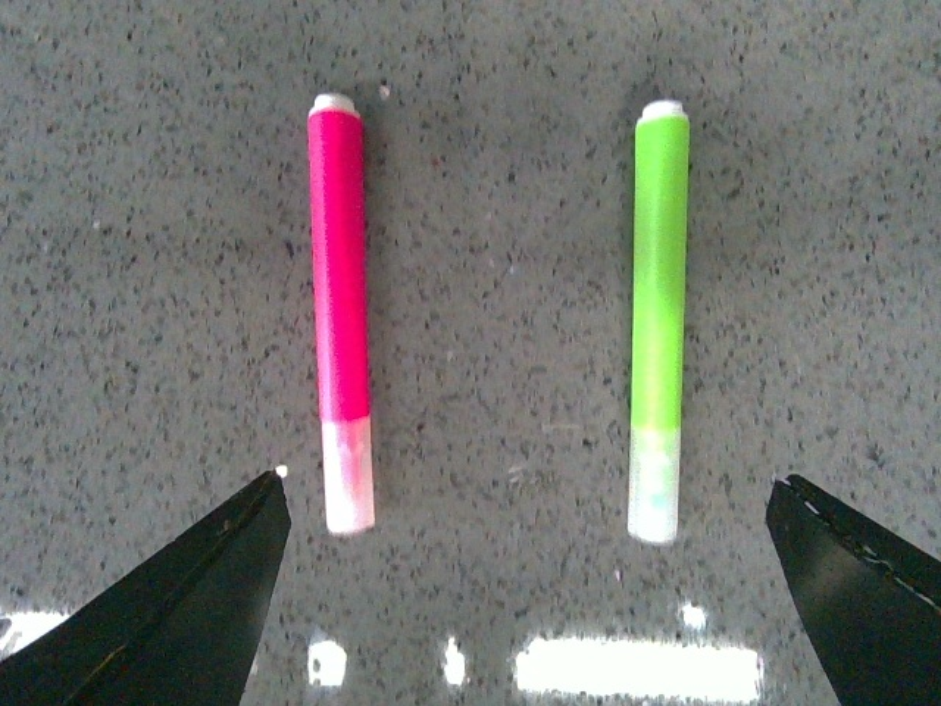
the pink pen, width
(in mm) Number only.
15
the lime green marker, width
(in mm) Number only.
14
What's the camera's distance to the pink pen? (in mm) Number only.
169
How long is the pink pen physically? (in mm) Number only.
130
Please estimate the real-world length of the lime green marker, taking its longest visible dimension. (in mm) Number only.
130
